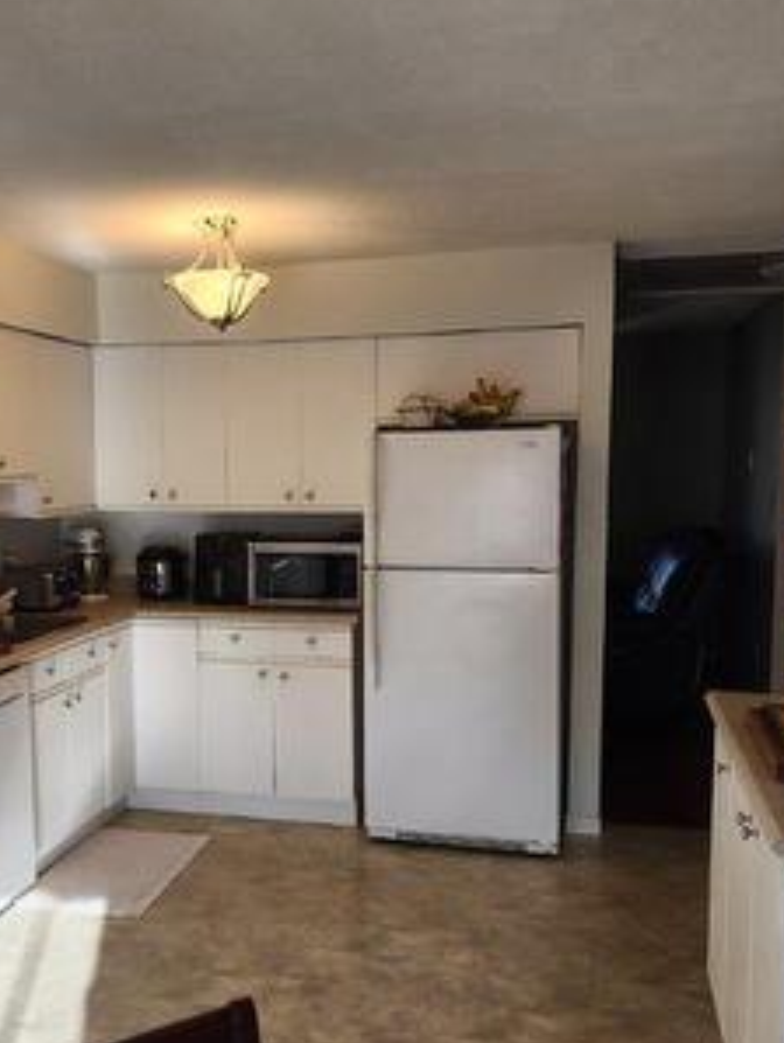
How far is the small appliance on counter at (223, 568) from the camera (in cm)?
509.4
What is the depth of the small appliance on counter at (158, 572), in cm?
519.9
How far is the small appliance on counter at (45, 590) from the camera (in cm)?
490.0
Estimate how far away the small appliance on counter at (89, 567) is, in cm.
534.0
